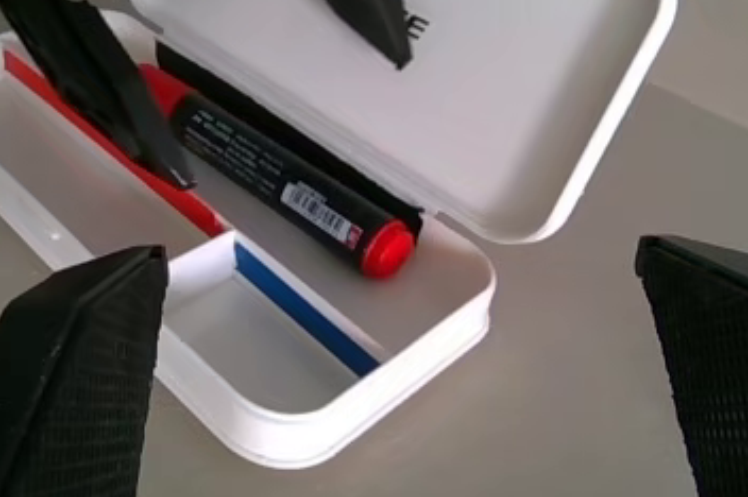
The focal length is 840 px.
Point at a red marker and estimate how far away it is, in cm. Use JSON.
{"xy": [358, 228], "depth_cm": 24.4}
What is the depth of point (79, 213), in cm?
26.3
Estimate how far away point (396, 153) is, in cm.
26.1
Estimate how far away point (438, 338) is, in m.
0.218
